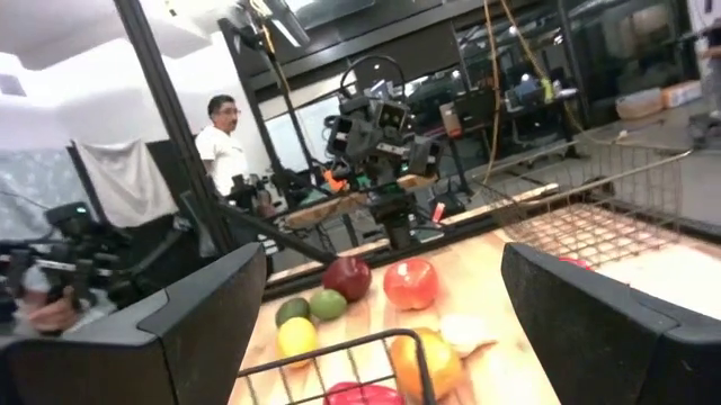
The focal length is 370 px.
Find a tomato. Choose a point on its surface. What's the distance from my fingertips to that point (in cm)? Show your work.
Where the fingertips would meet: pixel (393, 261), depth ≈ 10.9 cm
Tomato: pixel (411, 277), depth ≈ 52.6 cm
Ahead = object depth − fingertip depth = 52.6 − 10.9 = 41.7 cm
Right of the fingertips ≈ 6.7 cm
Down from the fingertips ≈ 9.4 cm
Straight-line distance = √(ahead² + right² + down²) = √(41.7² + 6.7² + 9.4²) = 43.3 cm
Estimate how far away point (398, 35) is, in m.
4.32
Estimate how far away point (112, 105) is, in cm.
330.1
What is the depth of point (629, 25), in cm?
429.2
